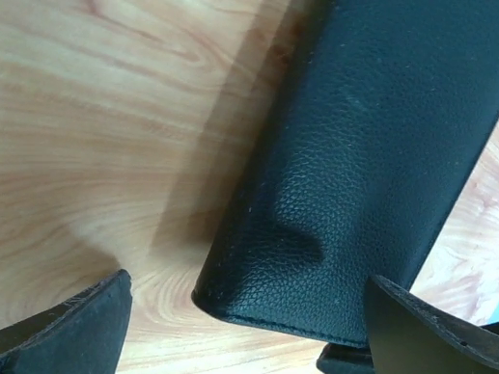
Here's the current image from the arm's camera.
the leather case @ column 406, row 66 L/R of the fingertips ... right
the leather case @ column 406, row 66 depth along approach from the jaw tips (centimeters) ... 6.7
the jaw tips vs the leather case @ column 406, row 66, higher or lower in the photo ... lower
